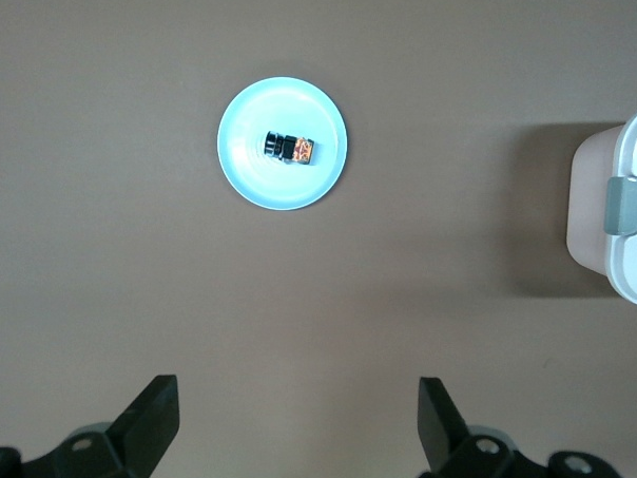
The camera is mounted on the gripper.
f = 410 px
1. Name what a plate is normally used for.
Serving or holding food
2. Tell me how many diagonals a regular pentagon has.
A regular pentagon has five diagonals.
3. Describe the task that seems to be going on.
A two-fingered gripper seems to be picking up or placing a small dark object on a plate.
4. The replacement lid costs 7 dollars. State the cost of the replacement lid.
7 dollars
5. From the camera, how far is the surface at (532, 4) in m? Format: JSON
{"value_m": 0.564}
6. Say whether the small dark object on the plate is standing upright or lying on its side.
It is lying on its side.
